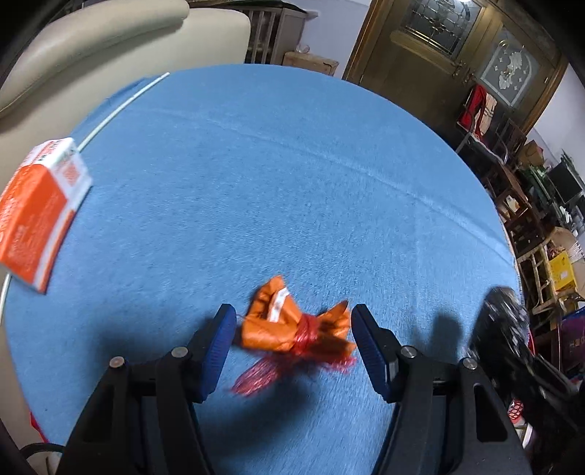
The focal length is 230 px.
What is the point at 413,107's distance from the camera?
1850 millimetres

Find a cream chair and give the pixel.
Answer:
[109,33]

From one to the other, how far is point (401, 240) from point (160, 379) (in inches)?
8.85

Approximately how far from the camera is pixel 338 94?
0.39 meters

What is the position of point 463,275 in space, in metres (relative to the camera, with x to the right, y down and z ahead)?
(0.207, 0.030, 0.210)

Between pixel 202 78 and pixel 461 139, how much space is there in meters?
2.46

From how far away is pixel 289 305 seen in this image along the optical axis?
5.23 inches

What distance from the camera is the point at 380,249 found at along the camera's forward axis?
19.7 cm

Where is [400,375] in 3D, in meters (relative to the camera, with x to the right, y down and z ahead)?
(0.040, 0.046, 0.066)

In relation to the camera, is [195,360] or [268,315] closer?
[195,360]

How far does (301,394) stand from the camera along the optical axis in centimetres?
12.6

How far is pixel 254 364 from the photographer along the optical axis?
130 mm

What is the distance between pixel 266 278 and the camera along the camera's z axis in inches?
6.34

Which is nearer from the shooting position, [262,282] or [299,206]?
[262,282]

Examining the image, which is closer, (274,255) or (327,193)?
(274,255)

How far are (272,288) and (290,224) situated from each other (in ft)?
0.23

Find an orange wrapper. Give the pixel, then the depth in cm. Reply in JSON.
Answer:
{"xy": [292, 325], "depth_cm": 12.7}

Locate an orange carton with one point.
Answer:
(37, 216)

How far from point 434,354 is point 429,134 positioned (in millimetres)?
514

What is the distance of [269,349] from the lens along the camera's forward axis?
120 mm
